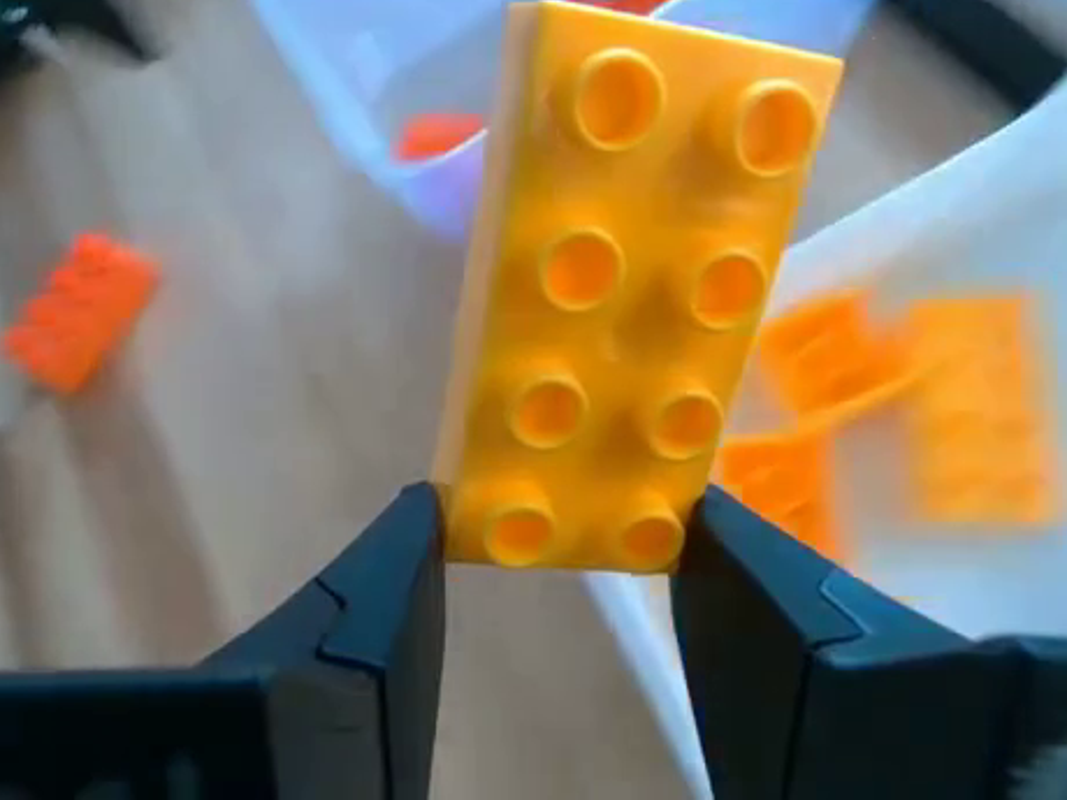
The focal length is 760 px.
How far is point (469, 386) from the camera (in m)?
0.085
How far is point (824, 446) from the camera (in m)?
0.225
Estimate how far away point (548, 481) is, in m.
0.088
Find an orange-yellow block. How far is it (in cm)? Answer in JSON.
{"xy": [657, 124], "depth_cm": 7.3}
